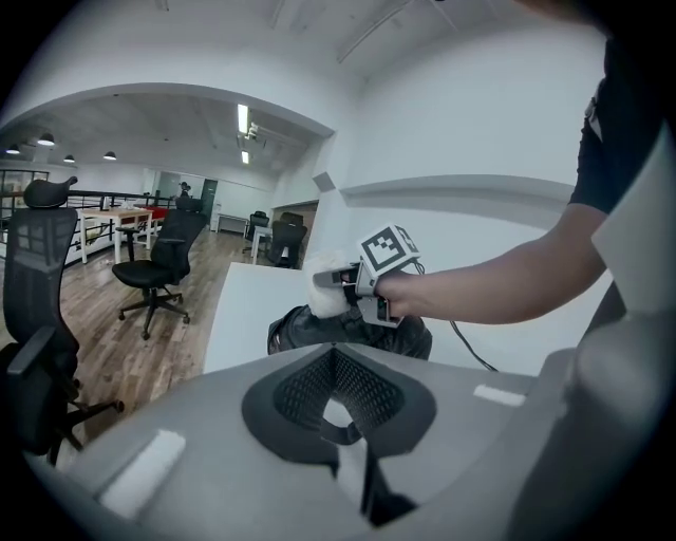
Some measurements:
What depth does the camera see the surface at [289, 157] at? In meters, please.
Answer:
Depth: 4.437 meters.
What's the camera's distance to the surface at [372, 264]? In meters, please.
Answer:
The camera is 0.231 meters from the surface at [372, 264].
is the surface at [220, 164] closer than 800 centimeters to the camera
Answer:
yes
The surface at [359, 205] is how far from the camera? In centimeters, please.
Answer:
It's roughly 153.5 centimeters from the lens.
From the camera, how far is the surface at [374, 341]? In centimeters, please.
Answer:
Roughly 31.9 centimeters.
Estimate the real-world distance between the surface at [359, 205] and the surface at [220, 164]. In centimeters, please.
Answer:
Best guess: 554.2 centimeters.
